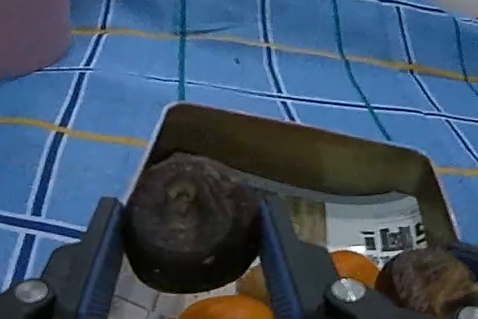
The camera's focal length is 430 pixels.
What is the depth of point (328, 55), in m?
0.40
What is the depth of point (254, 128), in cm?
22.5
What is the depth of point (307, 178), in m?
0.24
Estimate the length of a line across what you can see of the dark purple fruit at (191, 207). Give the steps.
True span ≈ 3.8 cm
Edge pixels: (191, 154), (191, 293)
Apparent span = 293 - 154 = 139 px
